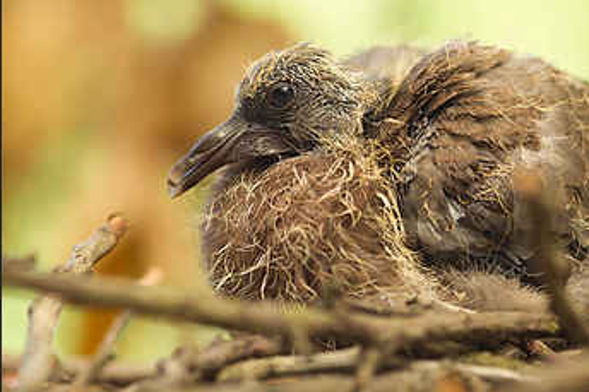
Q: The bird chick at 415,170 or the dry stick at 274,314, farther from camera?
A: bird chick
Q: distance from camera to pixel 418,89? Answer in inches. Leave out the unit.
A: 14.2
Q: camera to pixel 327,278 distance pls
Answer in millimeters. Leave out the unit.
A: 335
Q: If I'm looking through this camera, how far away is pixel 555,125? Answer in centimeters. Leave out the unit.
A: 36.1
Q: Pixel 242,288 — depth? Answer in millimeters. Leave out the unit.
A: 349
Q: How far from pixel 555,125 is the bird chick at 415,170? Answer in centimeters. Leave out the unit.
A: 4.9
